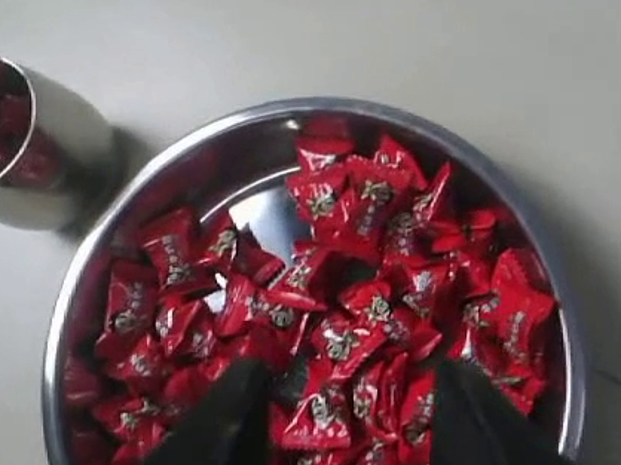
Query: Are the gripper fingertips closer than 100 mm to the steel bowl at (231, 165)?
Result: No
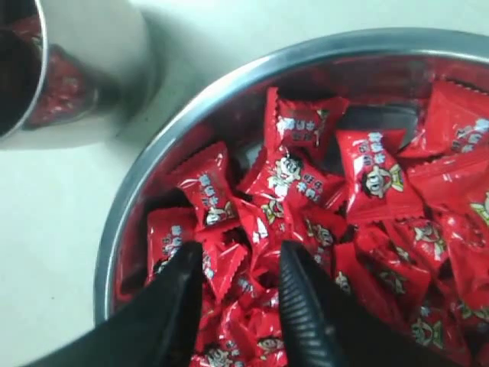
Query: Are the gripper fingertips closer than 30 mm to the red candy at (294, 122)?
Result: No
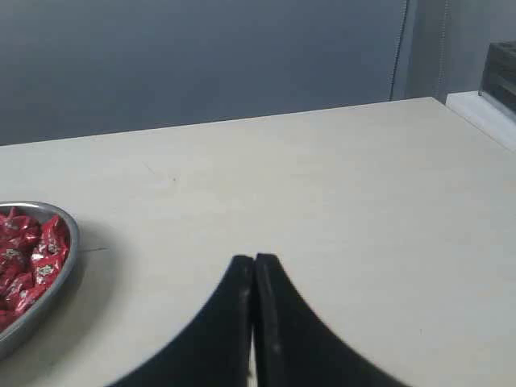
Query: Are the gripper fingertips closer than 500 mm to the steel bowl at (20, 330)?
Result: Yes
